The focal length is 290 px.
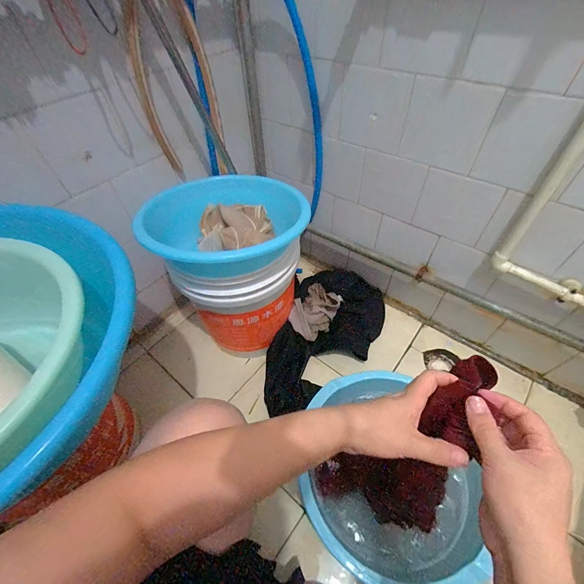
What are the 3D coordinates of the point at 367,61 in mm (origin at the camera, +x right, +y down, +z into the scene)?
(145, -444, 559)

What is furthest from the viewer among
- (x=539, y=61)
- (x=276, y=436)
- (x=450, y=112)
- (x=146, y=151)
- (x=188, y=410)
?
(x=146, y=151)

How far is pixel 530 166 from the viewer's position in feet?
1.650

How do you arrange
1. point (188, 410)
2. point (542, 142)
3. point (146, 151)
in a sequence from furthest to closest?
point (146, 151)
point (542, 142)
point (188, 410)

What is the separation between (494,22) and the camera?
42.4 cm

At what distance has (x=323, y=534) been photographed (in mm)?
487

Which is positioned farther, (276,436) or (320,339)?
(320,339)

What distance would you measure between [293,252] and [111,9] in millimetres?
500

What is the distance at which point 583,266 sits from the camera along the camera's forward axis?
21.60 inches

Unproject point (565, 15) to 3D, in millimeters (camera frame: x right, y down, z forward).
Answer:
(362, -366, 384)

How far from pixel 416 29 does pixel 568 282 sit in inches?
21.53

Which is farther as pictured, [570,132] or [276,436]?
[570,132]

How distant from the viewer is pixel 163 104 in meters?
0.626

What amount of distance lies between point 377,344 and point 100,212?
2.573 ft

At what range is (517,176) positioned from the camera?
1.718ft

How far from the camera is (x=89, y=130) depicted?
22.34 inches

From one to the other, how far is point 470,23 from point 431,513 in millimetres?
817

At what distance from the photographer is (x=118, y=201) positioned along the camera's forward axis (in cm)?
69.4

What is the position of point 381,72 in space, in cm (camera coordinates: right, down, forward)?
(17.2, -42.2, 55.7)

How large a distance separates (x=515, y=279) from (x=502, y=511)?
569 millimetres

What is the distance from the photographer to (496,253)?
0.610m

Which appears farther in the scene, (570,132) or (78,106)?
(78,106)

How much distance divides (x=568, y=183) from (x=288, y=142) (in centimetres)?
60.4
